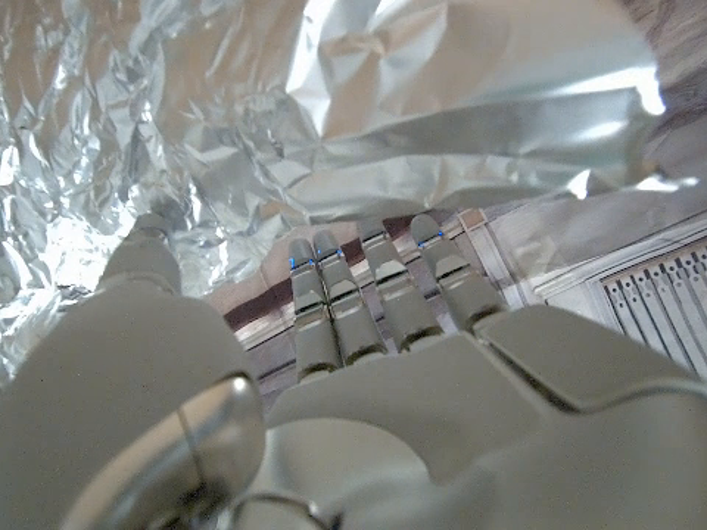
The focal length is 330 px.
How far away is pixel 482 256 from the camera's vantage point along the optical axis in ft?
1.446

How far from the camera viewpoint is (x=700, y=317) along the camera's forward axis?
40.7cm

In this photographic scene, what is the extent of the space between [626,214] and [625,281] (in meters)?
0.070

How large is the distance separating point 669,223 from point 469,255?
0.197 m

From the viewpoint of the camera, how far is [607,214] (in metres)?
0.416

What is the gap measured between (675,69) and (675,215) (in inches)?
5.85

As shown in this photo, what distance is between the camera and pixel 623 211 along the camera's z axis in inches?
16.23

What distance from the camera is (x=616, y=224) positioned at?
1.357ft

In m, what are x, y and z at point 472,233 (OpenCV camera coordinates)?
(0.147, -0.036, 0.444)

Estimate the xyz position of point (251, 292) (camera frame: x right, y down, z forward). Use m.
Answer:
(-0.176, 0.043, 0.538)

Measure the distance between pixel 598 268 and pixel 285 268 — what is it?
0.405 metres

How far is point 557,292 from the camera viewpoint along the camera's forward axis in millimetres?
427

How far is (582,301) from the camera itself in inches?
16.71

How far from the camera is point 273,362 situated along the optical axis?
52.9 centimetres

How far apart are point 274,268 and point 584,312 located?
41.5cm

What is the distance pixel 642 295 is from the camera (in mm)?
415

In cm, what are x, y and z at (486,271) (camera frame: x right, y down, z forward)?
(16.4, 0.8, 43.9)

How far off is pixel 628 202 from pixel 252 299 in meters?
0.504
